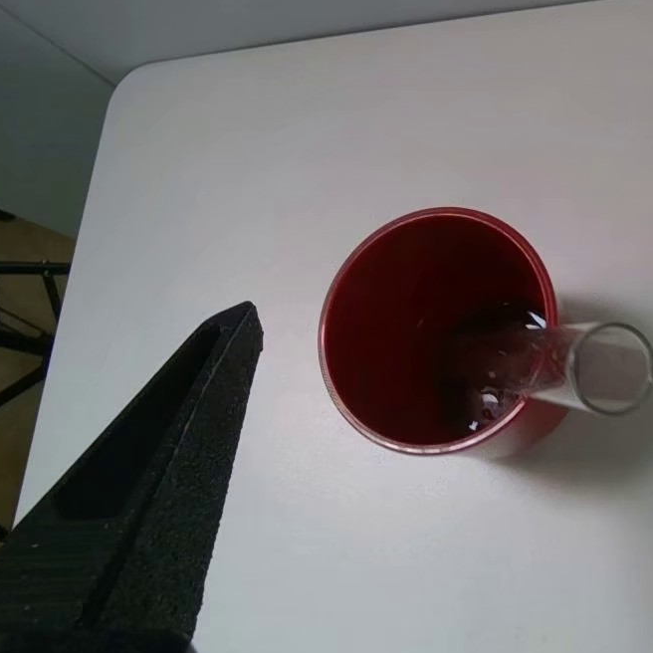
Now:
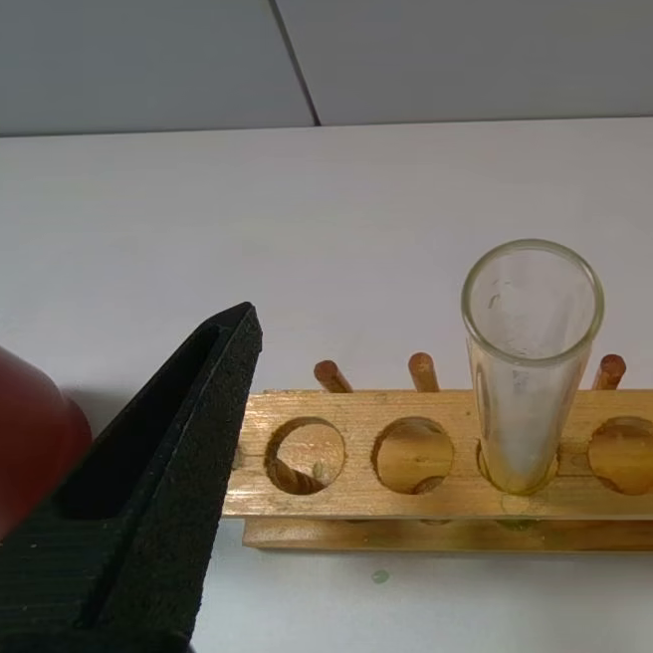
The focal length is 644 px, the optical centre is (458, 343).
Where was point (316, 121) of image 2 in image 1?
out of view
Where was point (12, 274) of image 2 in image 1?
[448, 174]
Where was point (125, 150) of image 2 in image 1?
[540, 27]
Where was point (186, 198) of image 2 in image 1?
[621, 79]
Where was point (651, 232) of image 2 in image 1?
out of view
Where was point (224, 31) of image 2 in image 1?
out of view
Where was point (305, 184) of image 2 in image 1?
out of view
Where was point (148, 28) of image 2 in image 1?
out of view
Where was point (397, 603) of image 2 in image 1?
out of view
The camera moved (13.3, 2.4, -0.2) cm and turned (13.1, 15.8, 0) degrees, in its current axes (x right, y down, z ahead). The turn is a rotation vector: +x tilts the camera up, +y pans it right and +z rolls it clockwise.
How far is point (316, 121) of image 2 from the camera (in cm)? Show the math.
Match in image 1: out of view, so can't triangulate
Estimated depth ≈ 35.1 cm
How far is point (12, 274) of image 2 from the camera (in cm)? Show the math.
Match in image 1: (448, 174)
Lens distortion: small
Without the rotation = (448, 174) rotated by (-13.1, -15.8, 0) degrees = (268, 322)
Disparity in x = 268 - 12 = 256 px
Pixels from centre = 268 - 458 = -190 px
Depth = (focal length × move right - pixels from centre × move ahead) / disparity = (644 × 13.3 - (-190) × (-0.2)) / 256 = (8565.2 - 38) / 256 = 8527.2 / 256 = 33.3 cm
